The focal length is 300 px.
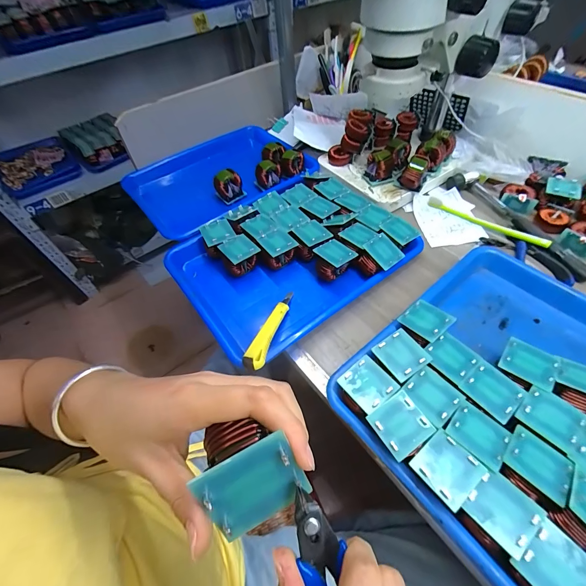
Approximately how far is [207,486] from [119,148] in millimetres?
1408

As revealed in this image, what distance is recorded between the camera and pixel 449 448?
0.870ft

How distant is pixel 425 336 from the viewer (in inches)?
13.17

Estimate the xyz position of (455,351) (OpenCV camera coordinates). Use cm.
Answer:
(17.5, 6.3, 32.3)

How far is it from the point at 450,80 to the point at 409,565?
725 millimetres

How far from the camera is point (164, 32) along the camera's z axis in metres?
1.016

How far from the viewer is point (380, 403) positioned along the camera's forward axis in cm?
29.3

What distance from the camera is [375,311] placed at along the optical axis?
0.414m

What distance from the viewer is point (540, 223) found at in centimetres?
49.9

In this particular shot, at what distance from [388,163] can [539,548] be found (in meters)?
0.509

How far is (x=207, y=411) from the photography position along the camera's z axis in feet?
0.486

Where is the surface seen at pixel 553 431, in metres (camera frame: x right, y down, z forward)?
(0.235, 0.125, 0.270)

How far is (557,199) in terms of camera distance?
1.632 ft

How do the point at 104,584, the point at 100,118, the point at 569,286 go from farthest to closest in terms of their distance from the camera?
1. the point at 100,118
2. the point at 569,286
3. the point at 104,584

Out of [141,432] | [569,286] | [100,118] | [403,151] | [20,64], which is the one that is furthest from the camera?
[100,118]

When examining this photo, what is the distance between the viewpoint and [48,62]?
973 millimetres

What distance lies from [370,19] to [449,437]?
0.510 m

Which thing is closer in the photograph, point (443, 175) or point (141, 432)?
point (141, 432)

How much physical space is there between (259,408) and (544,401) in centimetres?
29.4

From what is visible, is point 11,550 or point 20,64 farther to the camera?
point 20,64

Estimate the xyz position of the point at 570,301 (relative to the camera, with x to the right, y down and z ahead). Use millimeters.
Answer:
(364, 11, 394)

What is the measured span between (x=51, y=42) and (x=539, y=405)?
4.950ft

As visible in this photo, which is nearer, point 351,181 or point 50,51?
point 351,181
